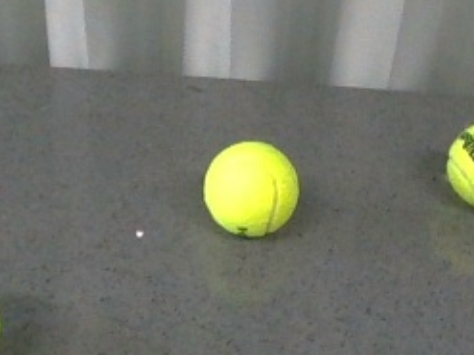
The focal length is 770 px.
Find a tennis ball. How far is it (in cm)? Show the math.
Location: (250, 177)
Endpoints: (204, 189), (298, 189)
Apparent size = 298 - 204 = 94 px
Real size ≈ 6.6 cm
Depth = focal length * real size / apparent size = 770 * 6.6 / 94 = 54.1 cm
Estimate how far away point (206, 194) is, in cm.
55.0
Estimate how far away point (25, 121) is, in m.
0.674
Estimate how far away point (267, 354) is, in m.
0.460
